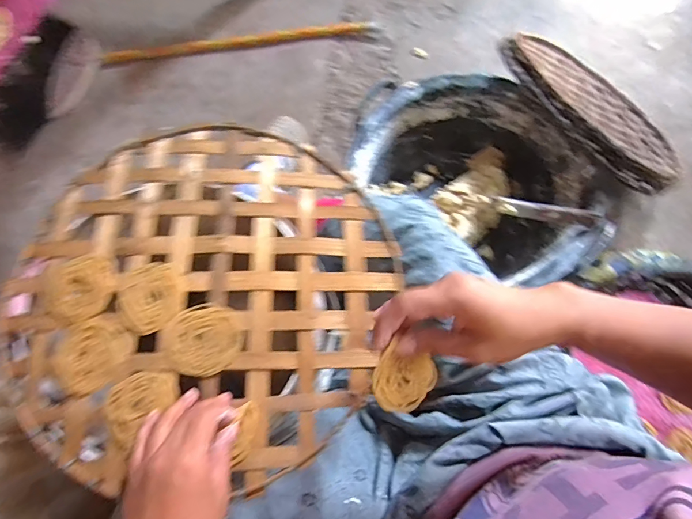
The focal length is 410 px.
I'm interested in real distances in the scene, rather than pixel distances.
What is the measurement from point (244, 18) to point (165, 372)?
0.921 m

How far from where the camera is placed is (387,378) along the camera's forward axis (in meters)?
0.310

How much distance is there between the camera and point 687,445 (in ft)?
2.351

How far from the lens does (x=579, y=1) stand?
0.997 metres

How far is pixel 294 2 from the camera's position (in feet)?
3.355

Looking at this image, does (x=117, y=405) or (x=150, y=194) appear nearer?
(x=117, y=405)

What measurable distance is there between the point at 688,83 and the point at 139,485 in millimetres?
1287

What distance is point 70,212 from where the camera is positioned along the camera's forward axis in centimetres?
46.4

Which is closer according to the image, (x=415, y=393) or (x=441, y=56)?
(x=415, y=393)

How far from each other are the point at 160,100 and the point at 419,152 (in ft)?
1.967

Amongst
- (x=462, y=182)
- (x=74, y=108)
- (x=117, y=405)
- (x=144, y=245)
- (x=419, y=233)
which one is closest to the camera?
(x=117, y=405)

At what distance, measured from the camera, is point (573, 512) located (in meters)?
0.243

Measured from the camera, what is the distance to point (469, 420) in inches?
18.22

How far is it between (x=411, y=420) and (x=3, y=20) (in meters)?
0.767

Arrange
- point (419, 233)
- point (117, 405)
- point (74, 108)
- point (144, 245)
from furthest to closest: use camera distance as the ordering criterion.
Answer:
point (74, 108)
point (419, 233)
point (144, 245)
point (117, 405)

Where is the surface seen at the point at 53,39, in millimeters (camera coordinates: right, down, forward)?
(-657, -492, 962)

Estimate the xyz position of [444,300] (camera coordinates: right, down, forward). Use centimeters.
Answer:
(6.9, 2.9, 28.6)

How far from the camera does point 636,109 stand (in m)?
0.915

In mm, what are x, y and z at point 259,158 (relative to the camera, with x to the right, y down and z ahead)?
(-100, -116, 485)

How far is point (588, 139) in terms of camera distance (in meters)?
0.662

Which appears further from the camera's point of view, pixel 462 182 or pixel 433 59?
pixel 433 59

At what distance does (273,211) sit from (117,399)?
242mm
